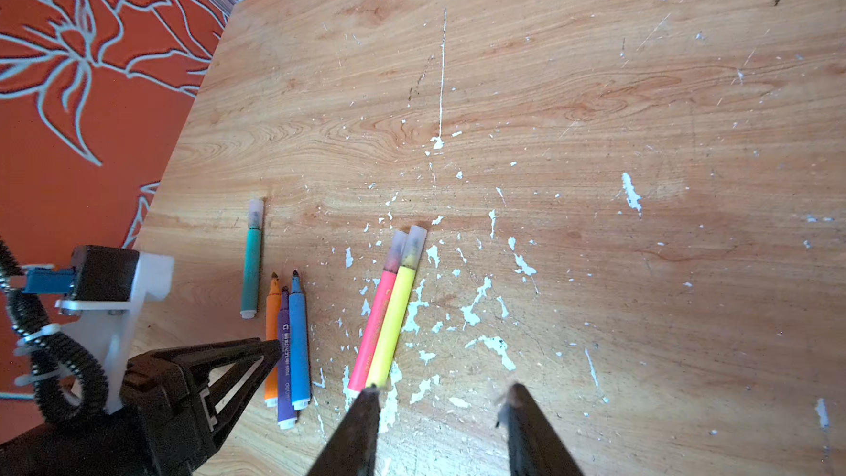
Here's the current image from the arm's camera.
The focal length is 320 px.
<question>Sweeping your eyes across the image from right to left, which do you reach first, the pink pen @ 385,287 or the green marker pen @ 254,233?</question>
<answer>the pink pen</answer>
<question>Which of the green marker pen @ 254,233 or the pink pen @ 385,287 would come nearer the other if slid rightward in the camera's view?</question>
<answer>the green marker pen</answer>
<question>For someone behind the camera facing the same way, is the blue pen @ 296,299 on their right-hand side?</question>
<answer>no</answer>
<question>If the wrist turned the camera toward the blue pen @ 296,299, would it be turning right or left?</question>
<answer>left</answer>
